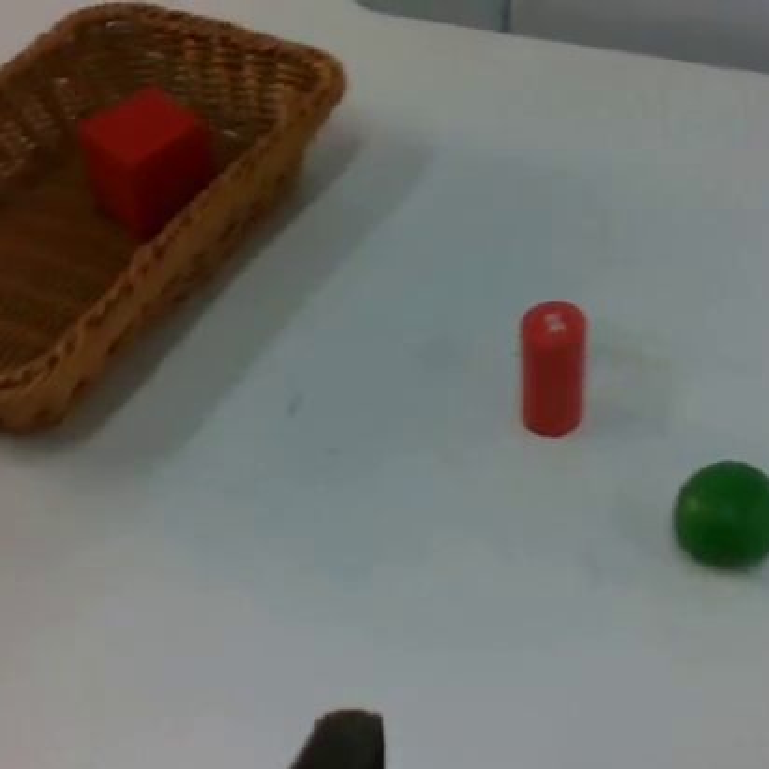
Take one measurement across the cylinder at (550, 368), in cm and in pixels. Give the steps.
Physical span ≈ 2.8 cm
Opposite edges: (521, 368), (585, 368)
Apparent span = 585 − 521 = 64 px
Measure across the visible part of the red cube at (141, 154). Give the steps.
Physical span ≈ 7.0 cm
Opposite edges: (97, 199), (186, 111)
Apparent span = √((186 − 97)² + (199 − 111)²) = 125 px
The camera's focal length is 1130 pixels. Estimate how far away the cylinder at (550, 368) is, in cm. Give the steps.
Distance from the camera = focal length × physical span ÷ apparent span = 1130 × 2.8 ÷ 64 = 49.4 cm
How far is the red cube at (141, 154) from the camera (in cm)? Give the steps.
Distance from the camera = focal length × physical span ÷ apparent span = 1130 × 7.0 ÷ 125 = 63.3 cm
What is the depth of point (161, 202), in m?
0.605
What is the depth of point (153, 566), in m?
0.495
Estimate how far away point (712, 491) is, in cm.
45.6
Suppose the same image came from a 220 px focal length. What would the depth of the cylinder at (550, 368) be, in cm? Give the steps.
Distance from the camera = focal length × physical span ÷ apparent span = 220 × 2.8 ÷ 64 = 9.6 cm
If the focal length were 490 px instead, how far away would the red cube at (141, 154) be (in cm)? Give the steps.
Distance from the camera = focal length × physical span ÷ apparent span = 490 × 7.0 ÷ 125 = 27.4 cm
